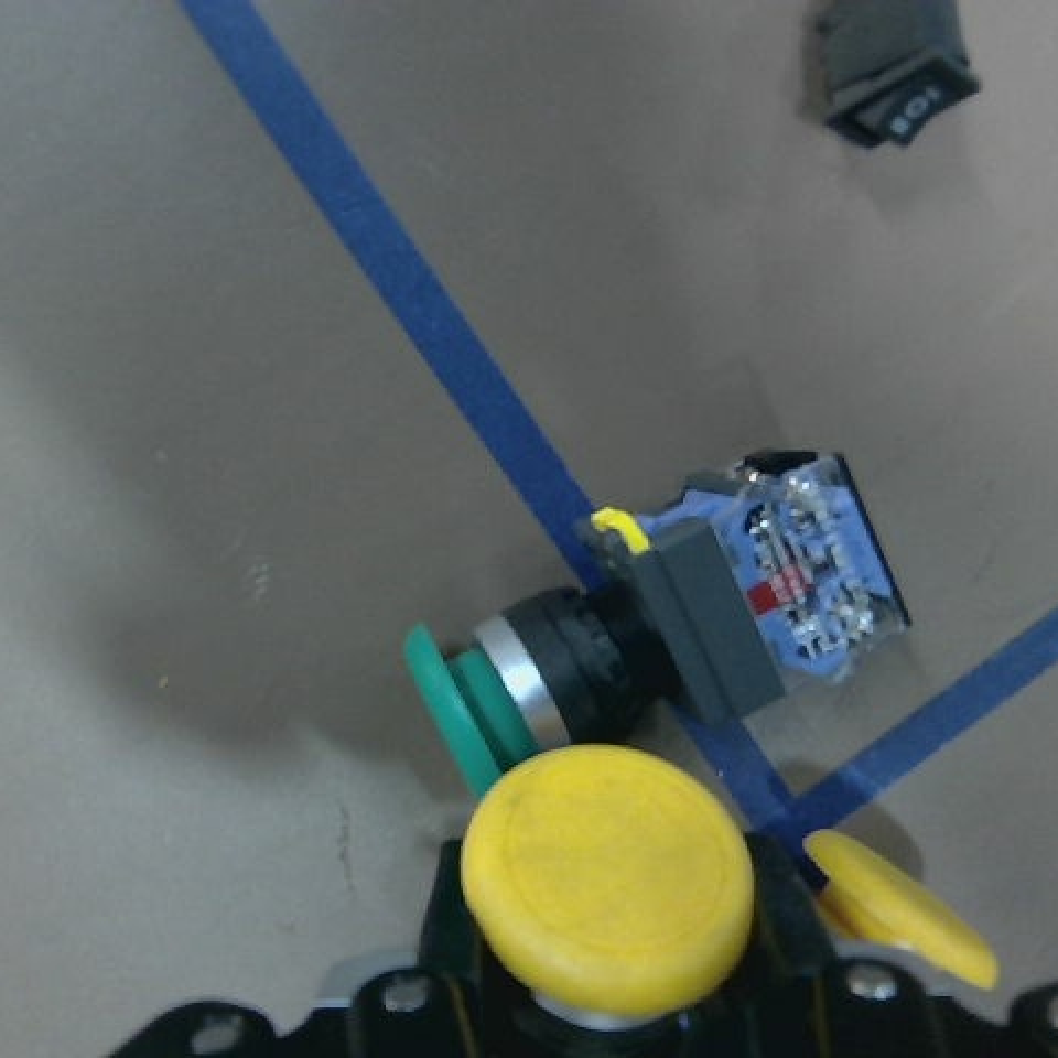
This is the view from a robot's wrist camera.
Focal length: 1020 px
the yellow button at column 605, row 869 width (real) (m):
0.038
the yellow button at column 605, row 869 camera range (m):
0.133
